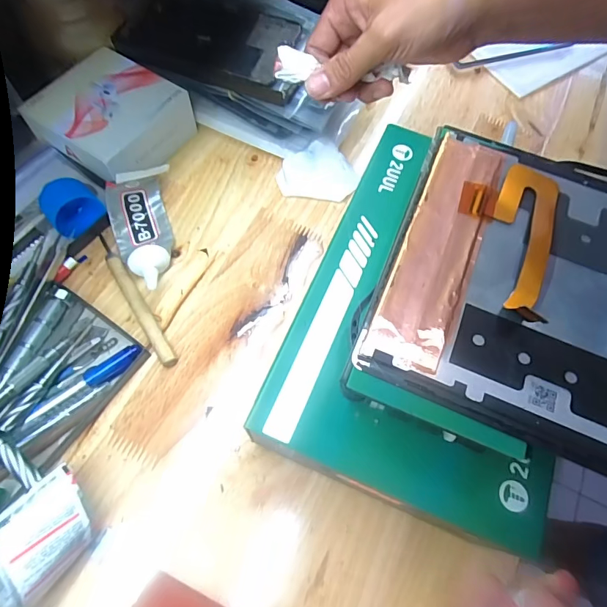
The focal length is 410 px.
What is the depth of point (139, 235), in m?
0.320
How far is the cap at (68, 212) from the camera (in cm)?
32.6
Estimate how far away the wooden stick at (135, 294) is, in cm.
31.5
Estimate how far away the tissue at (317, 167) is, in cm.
36.9
